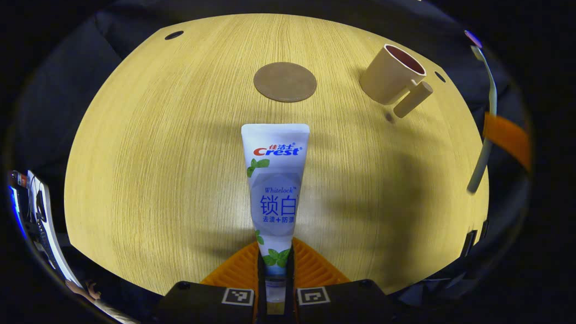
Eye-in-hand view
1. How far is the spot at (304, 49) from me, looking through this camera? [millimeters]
225 millimeters
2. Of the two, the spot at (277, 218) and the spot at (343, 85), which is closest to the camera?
the spot at (277, 218)
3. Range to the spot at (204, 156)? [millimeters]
166 millimeters
